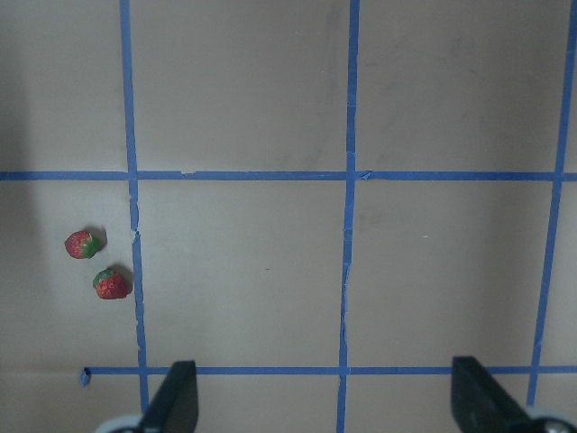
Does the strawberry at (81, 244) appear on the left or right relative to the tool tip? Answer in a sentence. From the hand's current position, the strawberry at (81, 244) is to the left.
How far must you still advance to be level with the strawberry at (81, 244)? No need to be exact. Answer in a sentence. Depth-wise, along the approach, the strawberry at (81, 244) lies in front of the fingers by 11 in.
